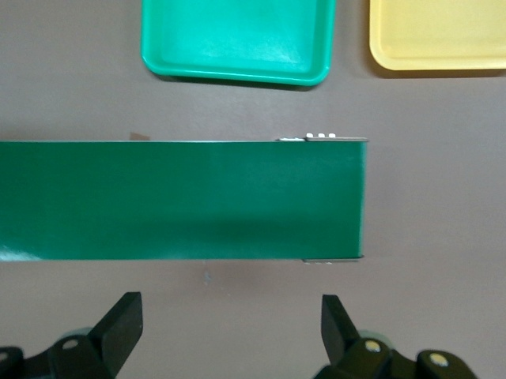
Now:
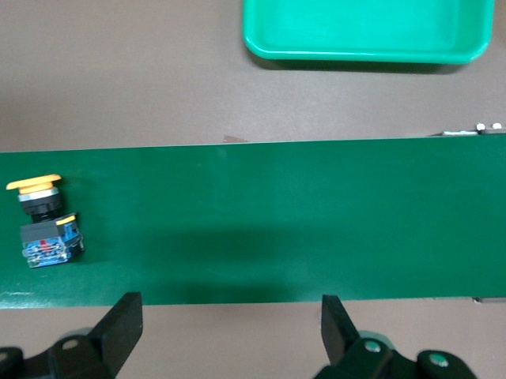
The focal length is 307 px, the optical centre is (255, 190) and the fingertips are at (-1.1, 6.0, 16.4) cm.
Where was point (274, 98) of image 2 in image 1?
[170, 104]
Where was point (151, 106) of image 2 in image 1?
[71, 106]
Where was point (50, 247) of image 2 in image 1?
out of view
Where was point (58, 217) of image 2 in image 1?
out of view
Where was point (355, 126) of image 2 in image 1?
[234, 129]
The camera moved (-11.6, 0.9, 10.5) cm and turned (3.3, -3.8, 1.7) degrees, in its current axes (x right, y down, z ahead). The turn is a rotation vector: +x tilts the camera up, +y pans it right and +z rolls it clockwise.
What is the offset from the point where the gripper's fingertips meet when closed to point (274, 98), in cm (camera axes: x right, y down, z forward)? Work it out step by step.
In image 1: (170, 104)
Lens distortion: small
Corrected for the turn = (170, 104) rotated by (-3.3, 3.8, -1.7) degrees = (190, 126)
Disparity in x = 190 - 274 = -84 px
Pixels from centre = 190 - 255 = -65 px
Depth = (focal length · move right - pixels from centre · move ahead) / disparity = (307 · (-11.6) - (-65) · 10.5) / (-84) = (-3561.2 - (-682.5)) / (-84) = -2878.7 / (-84) = 34.3 cm
Right of the camera = (x - centre x) · depth / focal length = (274 - 255) · 34.3 / 307 = 2.1 cm
Down from the camera = (y - centre y) · depth / focal length = (98 - 190) · 34.3 / 307 = -10.3 cm
Offset = (right, down, depth) - fingertips = (2.1, -10.3, 34.3) - (-1.1, 6.0, 16.4) = (3.2, -16.3, 17.9) cm
Between the fingers? no
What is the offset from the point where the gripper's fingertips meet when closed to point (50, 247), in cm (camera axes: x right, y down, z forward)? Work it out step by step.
In image 1: out of view, so can't triangulate
Depth ≈ 26.6 cm
Right of the camera ≈ -18.0 cm
Down from the camera ≈ 5.0 cm
Offset = (right, down, depth) - fingertips = (-18.0, 5.0, 26.6) - (-1.1, 6.0, 16.4) = (-16.9, -1.0, 10.2) cm
Between the fingers? no
